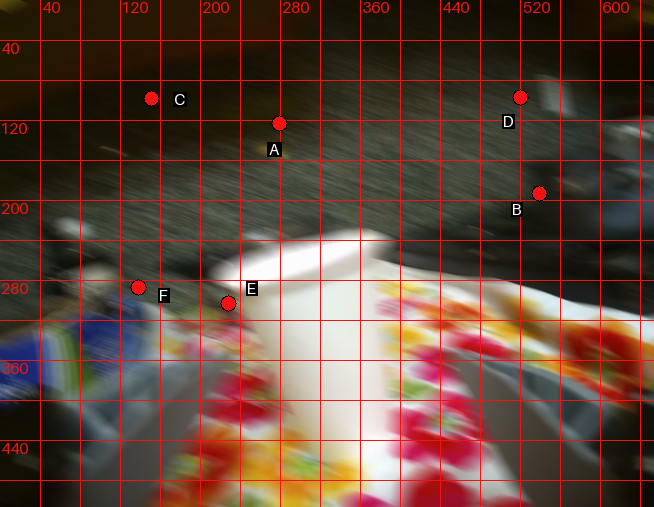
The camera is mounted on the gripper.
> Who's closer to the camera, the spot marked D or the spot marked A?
the spot marked A
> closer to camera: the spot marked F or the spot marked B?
the spot marked B
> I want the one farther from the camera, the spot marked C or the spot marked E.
the spot marked C
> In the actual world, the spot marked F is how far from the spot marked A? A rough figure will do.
41 centimeters
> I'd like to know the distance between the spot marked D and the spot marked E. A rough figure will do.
91 centimeters
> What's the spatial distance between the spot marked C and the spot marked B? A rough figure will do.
64 centimeters
